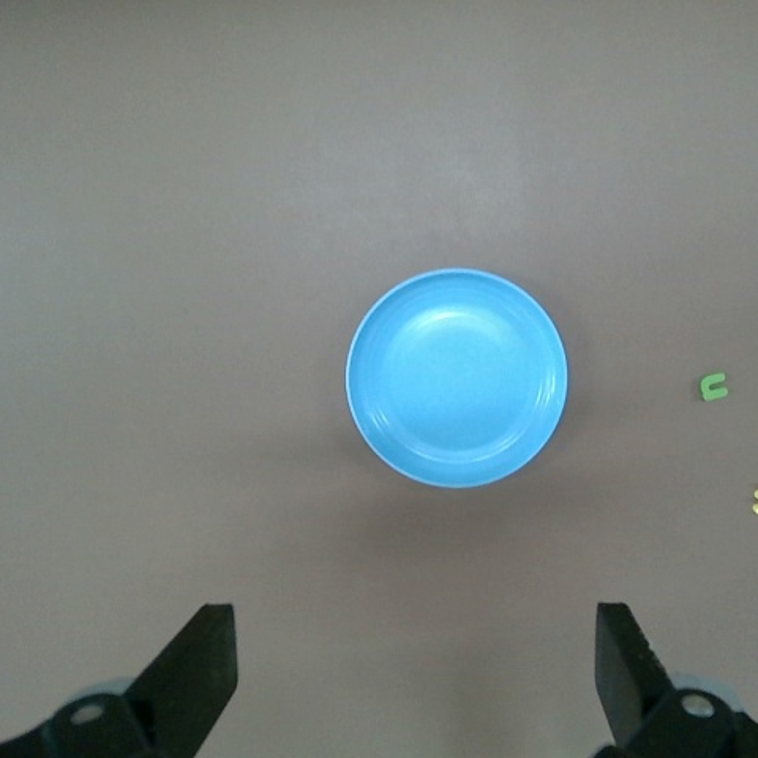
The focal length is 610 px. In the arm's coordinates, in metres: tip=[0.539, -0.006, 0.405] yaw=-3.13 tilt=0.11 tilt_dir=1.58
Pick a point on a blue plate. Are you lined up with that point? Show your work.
Blue plate: pixel (457, 363)
Where the gripper would land: (445, 366)
Offset right in the picture ≈ 0.011 m
Offset up in the picture ≈ 0.002 m
Picture right, in the arm's axes = (cos(yaw), sin(yaw)) = (cos(-3.13), sin(-3.13)) = (-1.000, -0.012)
Picture up, in the arm's axes = (-sin(yaw), cos(yaw)) = (0.012, -1.000)
Move = offset right × picture right + offset up × picture up = 0.011 × (-1.000, -0.012) + 0.002 × (0.012, -1.000) = (-0.011, -0.002) m
Goal = tip + move = (0.539, -0.006) + (-0.011, -0.002) = (0.528, -0.008) m
Distance to move = √((-0.011)² + (-0.002)²) = 0.011 m
Lined up (within 0.02 m)? 0.011 < 0.02, so yes
